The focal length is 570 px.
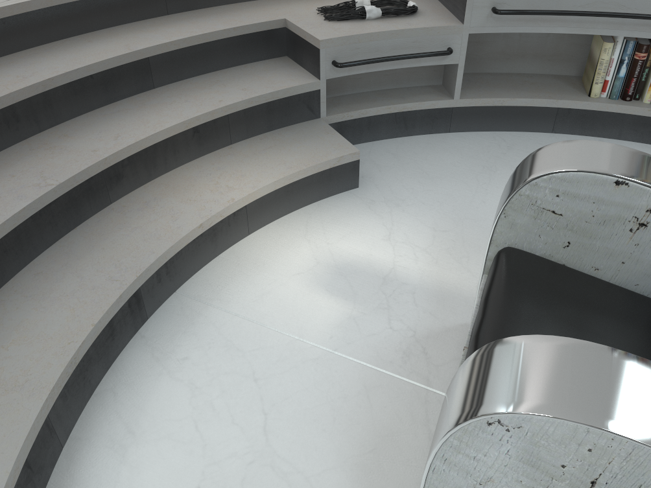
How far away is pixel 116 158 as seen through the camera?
6.40 ft

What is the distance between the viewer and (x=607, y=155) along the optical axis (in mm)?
1269

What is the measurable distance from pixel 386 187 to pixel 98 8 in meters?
1.44

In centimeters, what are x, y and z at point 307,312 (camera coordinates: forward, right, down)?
(182, -6, 22)

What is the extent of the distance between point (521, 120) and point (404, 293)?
1.35m

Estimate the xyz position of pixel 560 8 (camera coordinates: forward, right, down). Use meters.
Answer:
(2.44, 1.01, -1.01)

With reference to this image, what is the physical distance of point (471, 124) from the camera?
278 centimetres

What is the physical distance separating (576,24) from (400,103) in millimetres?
822

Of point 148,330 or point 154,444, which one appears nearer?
point 154,444

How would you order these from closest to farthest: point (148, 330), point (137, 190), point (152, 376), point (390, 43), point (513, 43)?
point (152, 376)
point (148, 330)
point (137, 190)
point (390, 43)
point (513, 43)

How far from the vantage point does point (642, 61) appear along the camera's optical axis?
255 centimetres

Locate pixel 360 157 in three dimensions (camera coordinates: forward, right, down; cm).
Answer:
(260, 16, -39)

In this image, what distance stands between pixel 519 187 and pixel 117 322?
3.74 feet

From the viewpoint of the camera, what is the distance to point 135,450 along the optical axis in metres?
1.44

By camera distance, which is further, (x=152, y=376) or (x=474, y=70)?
(x=474, y=70)

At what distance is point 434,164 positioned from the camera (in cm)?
255

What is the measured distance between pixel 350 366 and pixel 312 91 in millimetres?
1287

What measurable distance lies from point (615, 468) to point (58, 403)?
1.22 m

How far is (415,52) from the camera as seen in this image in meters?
2.52

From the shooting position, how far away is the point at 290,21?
254cm

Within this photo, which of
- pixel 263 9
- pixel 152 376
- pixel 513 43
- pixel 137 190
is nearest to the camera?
pixel 152 376

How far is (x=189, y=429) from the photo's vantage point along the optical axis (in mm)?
1486
